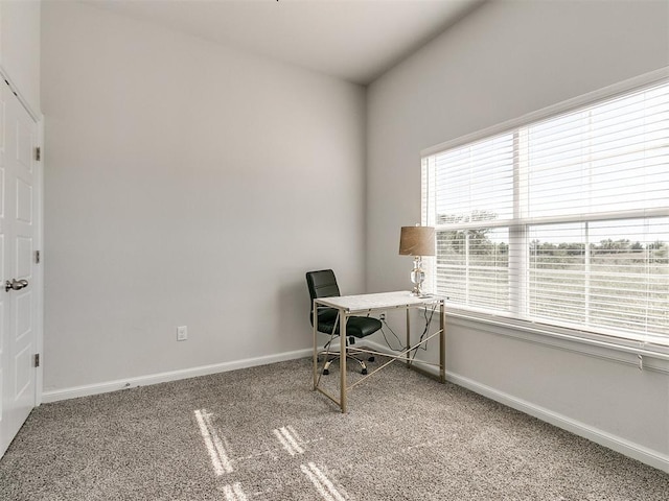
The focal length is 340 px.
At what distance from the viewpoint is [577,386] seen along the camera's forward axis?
2.09m

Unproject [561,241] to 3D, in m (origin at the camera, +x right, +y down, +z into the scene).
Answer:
(1.46, -0.06, 2.21)

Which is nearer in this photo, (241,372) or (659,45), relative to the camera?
(659,45)

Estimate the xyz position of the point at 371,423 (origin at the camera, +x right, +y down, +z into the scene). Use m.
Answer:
(0.24, 1.13, 2.24)

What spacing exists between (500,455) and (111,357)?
2807 millimetres

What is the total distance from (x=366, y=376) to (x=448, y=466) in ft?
3.54

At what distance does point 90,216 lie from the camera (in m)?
2.64

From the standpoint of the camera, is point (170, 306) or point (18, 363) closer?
point (18, 363)

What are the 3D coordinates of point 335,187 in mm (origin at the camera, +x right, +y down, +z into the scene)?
(6, -699, 3803)

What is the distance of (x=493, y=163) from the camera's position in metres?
2.64

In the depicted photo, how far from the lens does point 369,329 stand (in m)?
3.02

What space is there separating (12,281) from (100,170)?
1.09 meters

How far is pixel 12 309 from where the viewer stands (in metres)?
1.99

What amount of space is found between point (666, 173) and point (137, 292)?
11.6 ft

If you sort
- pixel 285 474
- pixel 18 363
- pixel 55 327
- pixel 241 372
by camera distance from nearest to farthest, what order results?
pixel 285 474, pixel 18 363, pixel 55 327, pixel 241 372

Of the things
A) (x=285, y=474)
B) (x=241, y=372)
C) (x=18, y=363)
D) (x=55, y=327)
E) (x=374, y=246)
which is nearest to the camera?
(x=285, y=474)

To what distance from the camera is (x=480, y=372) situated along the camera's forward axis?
268 centimetres

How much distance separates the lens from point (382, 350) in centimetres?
373

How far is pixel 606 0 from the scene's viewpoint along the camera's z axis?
6.38 feet

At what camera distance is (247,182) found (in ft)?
10.8

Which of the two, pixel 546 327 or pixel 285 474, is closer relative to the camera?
pixel 285 474

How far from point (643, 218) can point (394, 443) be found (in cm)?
184

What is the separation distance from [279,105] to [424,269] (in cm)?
216
